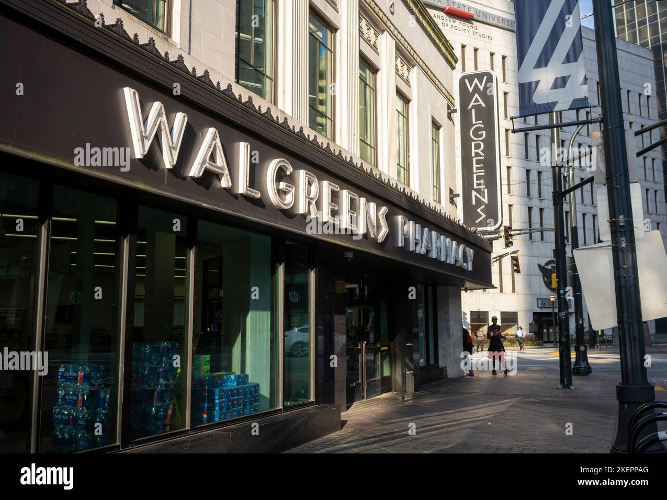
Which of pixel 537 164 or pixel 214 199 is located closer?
pixel 214 199

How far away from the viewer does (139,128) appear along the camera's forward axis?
5.64 metres

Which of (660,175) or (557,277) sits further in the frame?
(660,175)

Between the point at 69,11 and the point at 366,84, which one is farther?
the point at 366,84

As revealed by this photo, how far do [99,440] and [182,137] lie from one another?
332 cm

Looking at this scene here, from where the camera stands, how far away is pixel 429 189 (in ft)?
55.3

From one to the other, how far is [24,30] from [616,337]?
54.4 m

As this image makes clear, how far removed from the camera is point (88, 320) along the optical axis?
6062 mm

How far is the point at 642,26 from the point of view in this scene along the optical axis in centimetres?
7901

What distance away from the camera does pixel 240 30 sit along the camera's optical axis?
8.93 metres

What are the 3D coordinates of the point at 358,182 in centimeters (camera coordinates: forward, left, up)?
(1023, -44, 118)

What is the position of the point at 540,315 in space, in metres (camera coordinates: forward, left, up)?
(59.41, -21.13, -6.70)

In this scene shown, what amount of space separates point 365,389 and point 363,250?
467 cm

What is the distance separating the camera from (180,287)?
7.34m

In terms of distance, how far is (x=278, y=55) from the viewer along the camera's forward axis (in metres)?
9.83

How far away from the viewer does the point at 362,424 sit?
34.4 ft

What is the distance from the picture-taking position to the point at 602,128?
768 cm

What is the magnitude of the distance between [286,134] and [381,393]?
8368mm

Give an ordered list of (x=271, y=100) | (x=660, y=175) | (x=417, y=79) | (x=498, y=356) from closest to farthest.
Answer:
(x=271, y=100), (x=417, y=79), (x=498, y=356), (x=660, y=175)

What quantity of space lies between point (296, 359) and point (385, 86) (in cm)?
755

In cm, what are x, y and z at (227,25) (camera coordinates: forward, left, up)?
(836, 152, 322)

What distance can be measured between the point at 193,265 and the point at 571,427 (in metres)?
6.41

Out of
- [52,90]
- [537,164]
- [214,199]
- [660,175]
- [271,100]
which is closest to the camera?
[52,90]
